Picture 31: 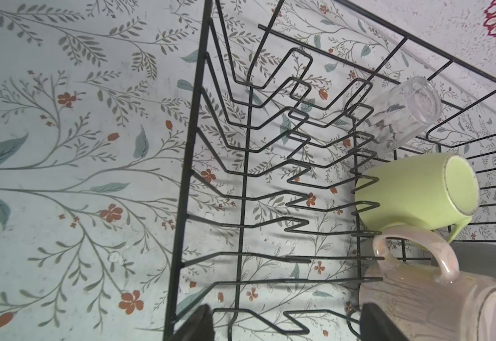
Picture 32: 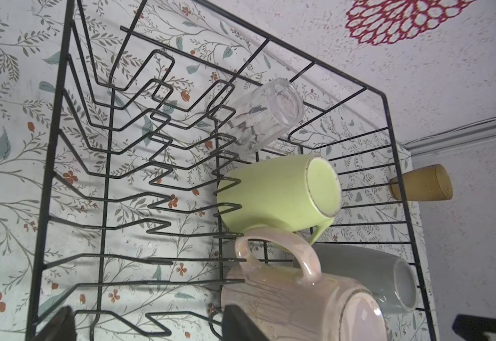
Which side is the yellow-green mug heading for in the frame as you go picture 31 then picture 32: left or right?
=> left
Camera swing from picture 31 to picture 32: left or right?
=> right
